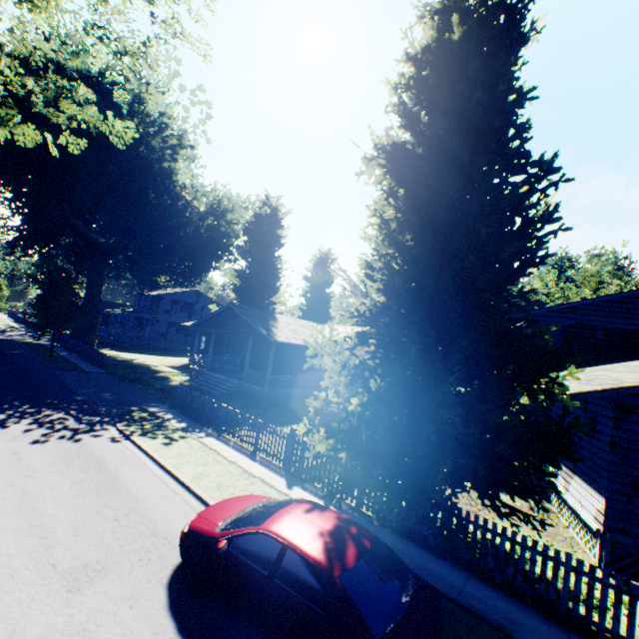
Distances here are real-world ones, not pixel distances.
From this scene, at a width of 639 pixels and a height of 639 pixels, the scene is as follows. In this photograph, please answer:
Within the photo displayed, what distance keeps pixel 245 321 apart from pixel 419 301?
18135mm

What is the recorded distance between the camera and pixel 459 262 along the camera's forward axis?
22.8 feet

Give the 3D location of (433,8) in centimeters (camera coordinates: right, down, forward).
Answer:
(341, -927, 952)

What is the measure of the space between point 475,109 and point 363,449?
8.79m

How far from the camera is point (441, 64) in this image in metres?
8.54

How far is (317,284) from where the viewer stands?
139 ft

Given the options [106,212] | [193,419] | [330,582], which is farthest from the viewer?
[106,212]

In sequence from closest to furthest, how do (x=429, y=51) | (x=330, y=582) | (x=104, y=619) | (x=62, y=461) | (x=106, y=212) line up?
(x=330, y=582), (x=104, y=619), (x=429, y=51), (x=62, y=461), (x=106, y=212)

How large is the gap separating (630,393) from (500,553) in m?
5.57

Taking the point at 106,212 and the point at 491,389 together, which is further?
the point at 106,212

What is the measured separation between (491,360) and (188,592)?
7.60 m

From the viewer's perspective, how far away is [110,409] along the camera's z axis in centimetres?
1541

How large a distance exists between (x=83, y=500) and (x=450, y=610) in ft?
28.3

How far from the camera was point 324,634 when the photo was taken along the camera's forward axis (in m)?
4.25

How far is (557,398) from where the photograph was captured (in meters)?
8.04

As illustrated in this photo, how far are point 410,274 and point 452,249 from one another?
1162 mm

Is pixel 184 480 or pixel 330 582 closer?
pixel 330 582

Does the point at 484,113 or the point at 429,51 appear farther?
the point at 429,51

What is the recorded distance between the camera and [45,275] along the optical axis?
26.1 meters

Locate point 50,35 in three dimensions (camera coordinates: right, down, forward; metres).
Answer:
(-21.02, -22.18, 24.95)

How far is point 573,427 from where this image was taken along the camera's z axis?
693 cm

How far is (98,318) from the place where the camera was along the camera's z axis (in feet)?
118

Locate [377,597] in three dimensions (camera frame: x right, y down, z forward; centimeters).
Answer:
(82, 392, 450)
